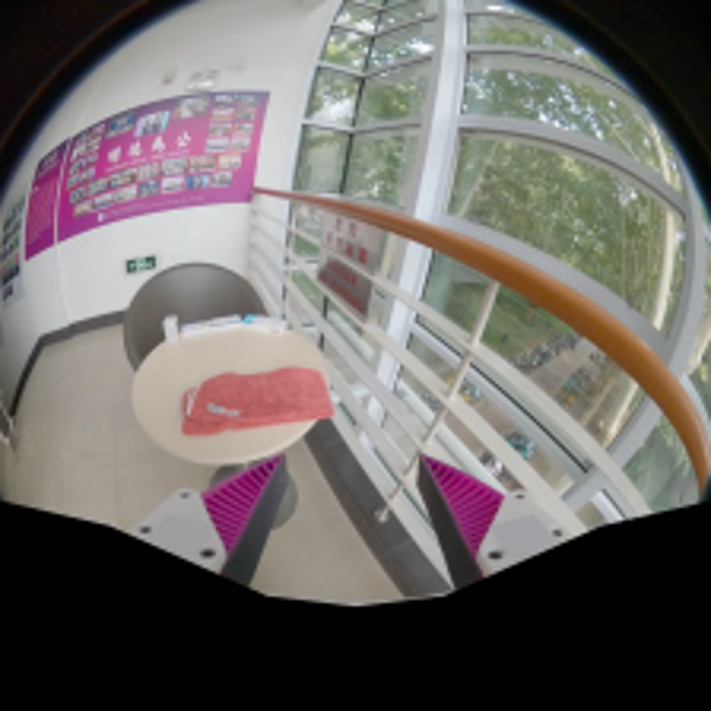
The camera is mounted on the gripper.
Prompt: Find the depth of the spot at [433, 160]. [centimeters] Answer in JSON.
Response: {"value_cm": 136.8}

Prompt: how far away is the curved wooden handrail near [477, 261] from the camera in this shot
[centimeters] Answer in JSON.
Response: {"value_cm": 45.3}

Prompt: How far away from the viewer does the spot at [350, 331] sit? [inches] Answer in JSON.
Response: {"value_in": 127.7}

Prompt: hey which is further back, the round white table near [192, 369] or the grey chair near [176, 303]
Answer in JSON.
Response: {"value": "grey chair"}

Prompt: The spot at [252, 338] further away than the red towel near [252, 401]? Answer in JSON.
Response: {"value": true}

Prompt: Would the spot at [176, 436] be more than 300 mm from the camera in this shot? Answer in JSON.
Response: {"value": true}

